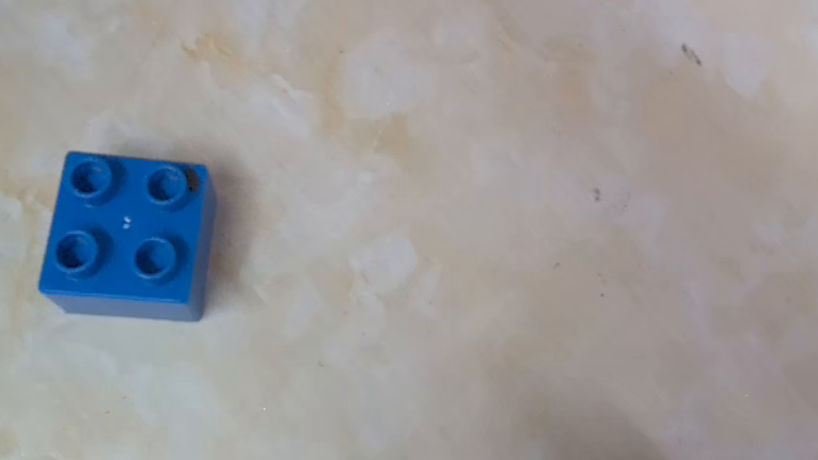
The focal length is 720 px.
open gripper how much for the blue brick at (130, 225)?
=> 0.035 m
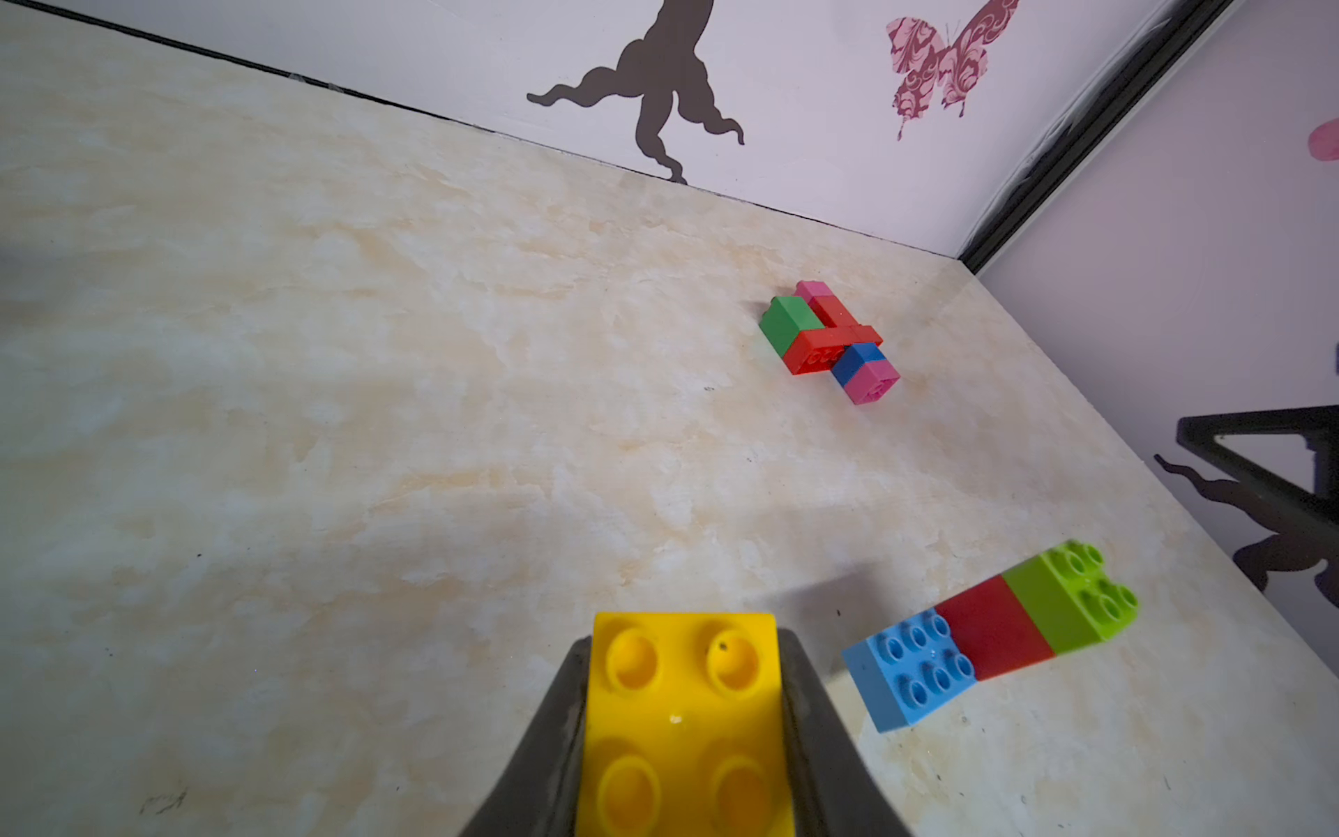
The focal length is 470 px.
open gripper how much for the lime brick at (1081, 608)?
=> 0.035 m
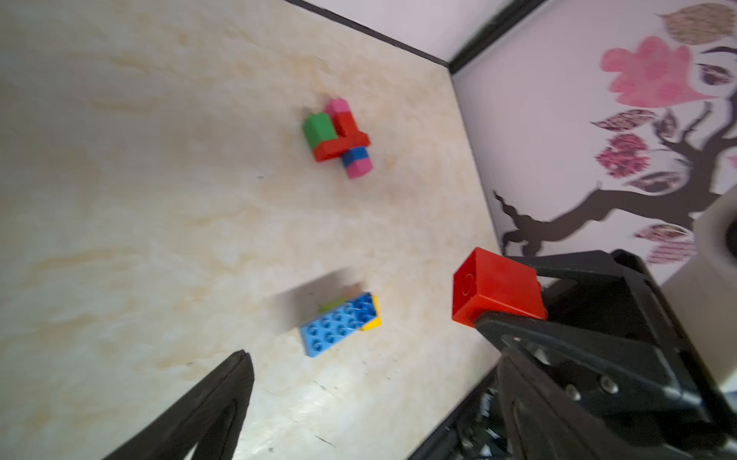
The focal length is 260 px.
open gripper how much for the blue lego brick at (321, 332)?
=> 0.033 m
